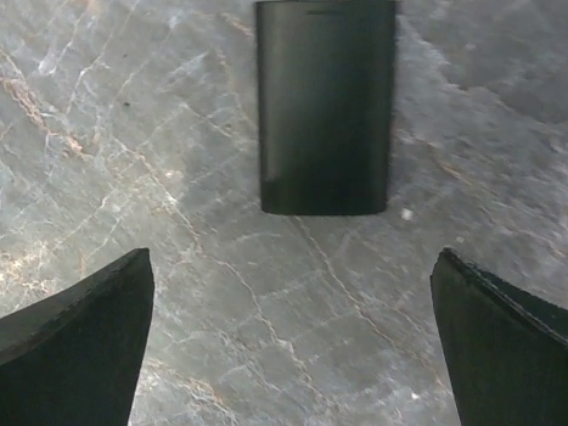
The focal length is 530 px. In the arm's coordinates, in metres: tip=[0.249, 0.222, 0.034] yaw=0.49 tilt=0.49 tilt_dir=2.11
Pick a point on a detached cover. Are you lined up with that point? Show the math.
Detached cover: pixel (327, 39)
Where the gripper would land: (295, 219)
Error right in the picture ~ 0.010 m
Error up in the picture ~ 0.058 m
Picture right, in the arm's axes = (cos(yaw), sin(yaw)) = (cos(0.49), sin(0.49)) = (0.882, 0.471)
Picture up, in the arm's axes = (-sin(yaw), cos(yaw)) = (-0.471, 0.882)
Move = error right * picture right + error up * picture up = 0.010 * (0.882, 0.471) + 0.058 * (-0.471, 0.882) = (-0.018, 0.056) m
Target = tip + move = (0.249, 0.222) + (-0.018, 0.056) = (0.231, 0.278) m
Length of the move = sqrt((-0.018)**2 + 0.056**2) = 0.059 m
Lined up (within 0.02 m)? 0.059 >= 0.02, so no
